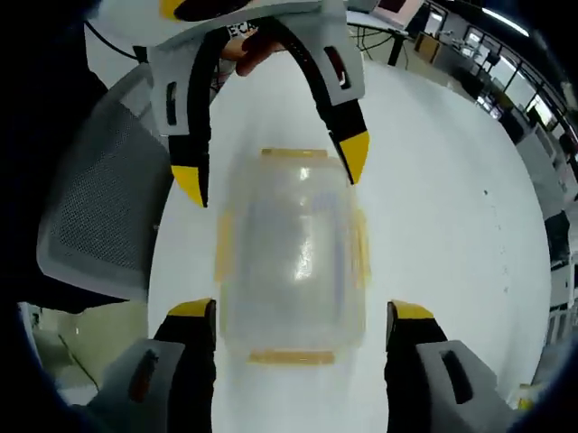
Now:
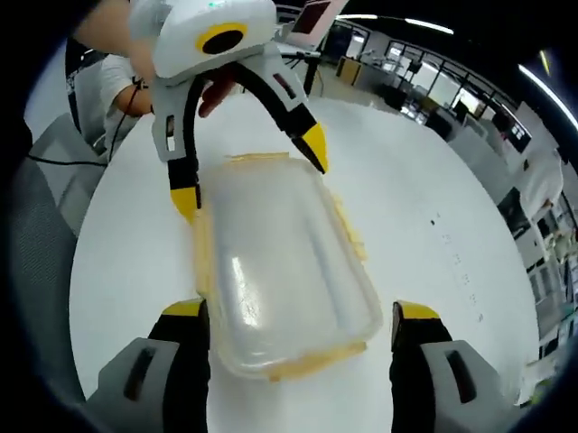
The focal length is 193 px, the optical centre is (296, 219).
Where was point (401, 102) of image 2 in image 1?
[478, 91]
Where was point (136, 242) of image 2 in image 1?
[267, 144]
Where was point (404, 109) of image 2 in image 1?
[480, 99]
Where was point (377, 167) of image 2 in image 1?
[450, 137]
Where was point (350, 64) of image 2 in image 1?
[429, 41]
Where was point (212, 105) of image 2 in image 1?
moved
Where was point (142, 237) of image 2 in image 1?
[272, 141]
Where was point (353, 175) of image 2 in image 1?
[432, 137]
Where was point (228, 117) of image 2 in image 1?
hidden
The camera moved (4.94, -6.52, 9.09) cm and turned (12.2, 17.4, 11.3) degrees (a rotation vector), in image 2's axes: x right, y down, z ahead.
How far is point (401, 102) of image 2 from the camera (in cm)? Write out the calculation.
In image 1: (478, 91)
Lens distortion: too large to triangulate
Depth by eye ≈ 321.9 cm
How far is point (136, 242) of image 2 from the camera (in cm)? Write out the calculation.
In image 1: (267, 144)
Lens distortion: too large to triangulate
Depth by eye ≈ 17.0 cm
